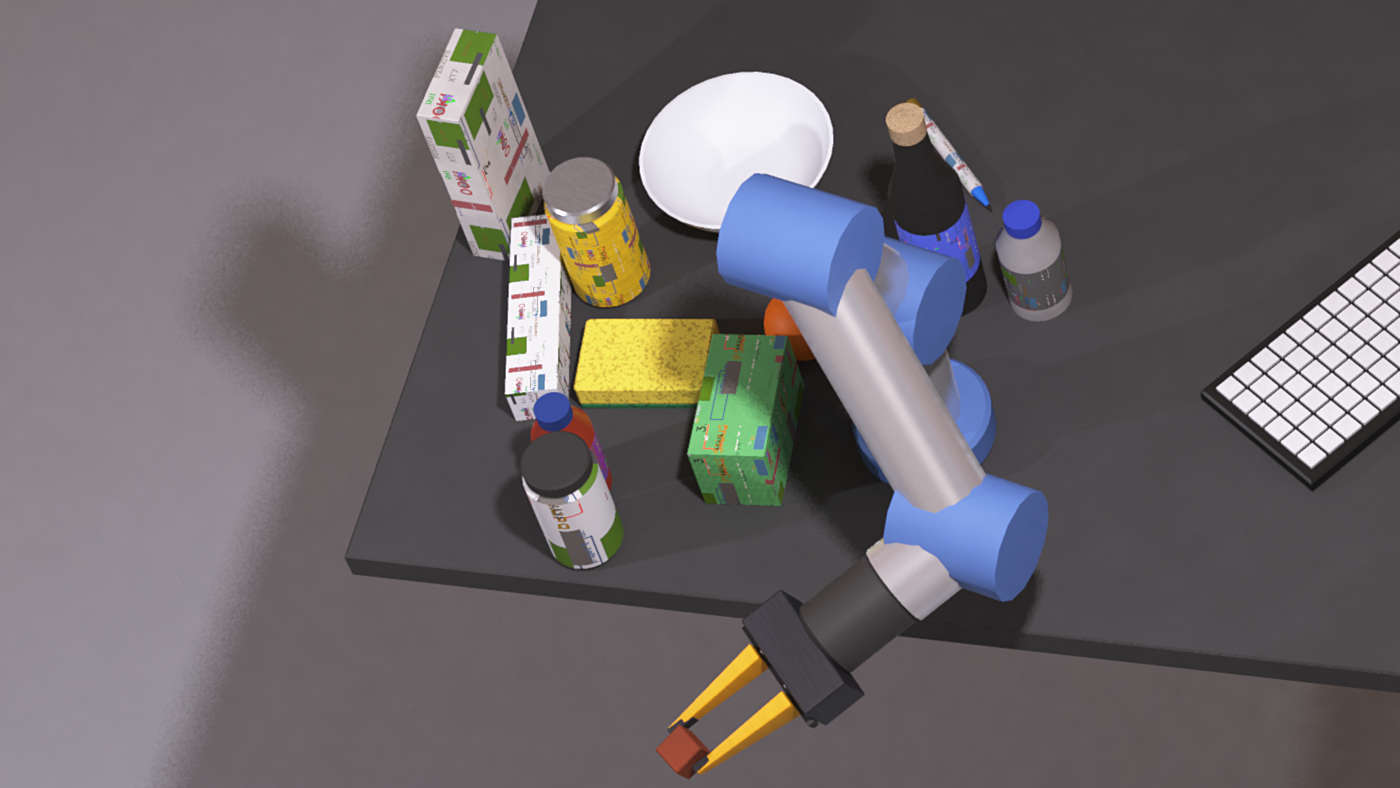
Camera-to-bowl located at [732, 143] range?
1. 12.40 m
2. 3.91 m
3. 6.96 m
4. 2.19 m

2

From the viewpoint of this shot, is the bottle located at [931, 200] under 1.8 m away?
1. Yes
2. No

2

The block located at [682, 751] closer than 8 m to the lens?
1. No
2. Yes

2

What's the distance to the point at [207, 186] from the camera position?
1. 5.28 m
2. 3.00 m
3. 1.70 m
4. 9.30 m

1

